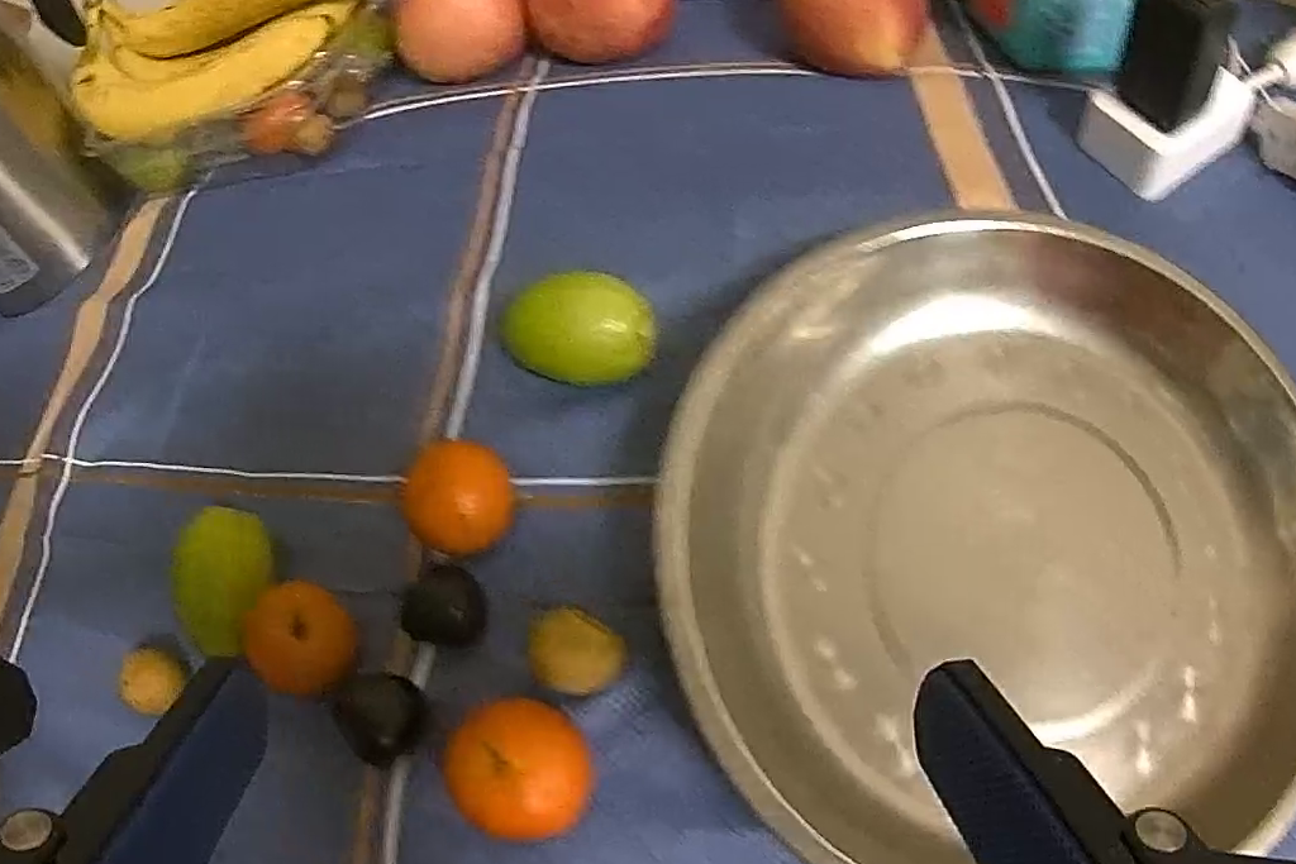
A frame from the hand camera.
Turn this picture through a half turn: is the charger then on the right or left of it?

left

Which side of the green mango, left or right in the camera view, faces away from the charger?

left

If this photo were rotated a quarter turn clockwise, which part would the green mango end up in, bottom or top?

top

